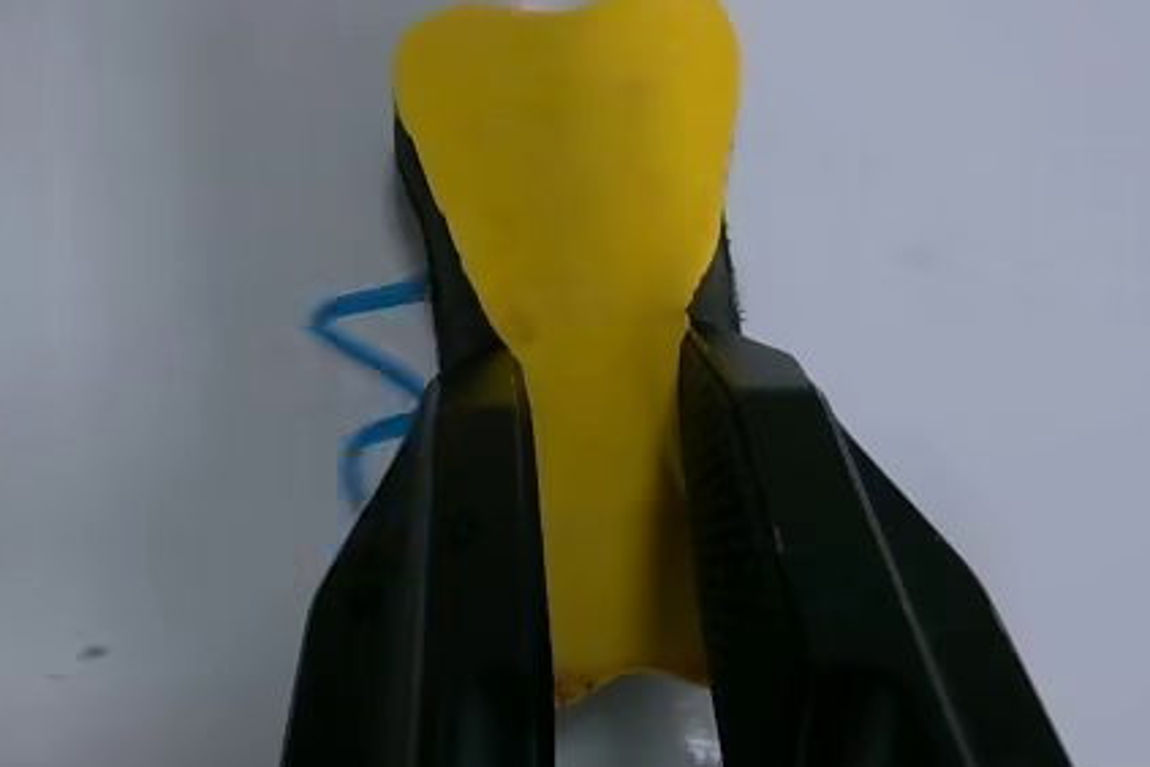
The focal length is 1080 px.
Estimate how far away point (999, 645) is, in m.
0.065
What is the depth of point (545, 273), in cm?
10.3
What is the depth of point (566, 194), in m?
0.105
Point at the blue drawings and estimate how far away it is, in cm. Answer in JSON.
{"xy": [373, 363], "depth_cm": 11.7}
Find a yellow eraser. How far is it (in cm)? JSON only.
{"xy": [572, 229], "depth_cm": 10.4}
